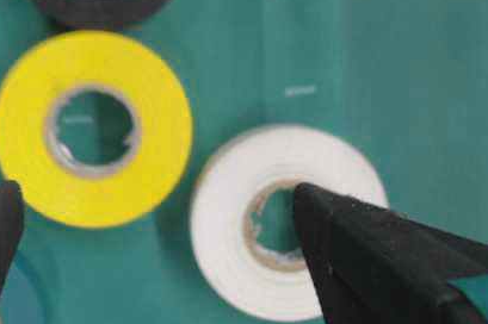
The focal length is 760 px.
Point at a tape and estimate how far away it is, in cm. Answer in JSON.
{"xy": [78, 194], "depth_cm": 29.5}
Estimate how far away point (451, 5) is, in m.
0.313
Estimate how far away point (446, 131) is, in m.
0.320
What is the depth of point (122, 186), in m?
0.294
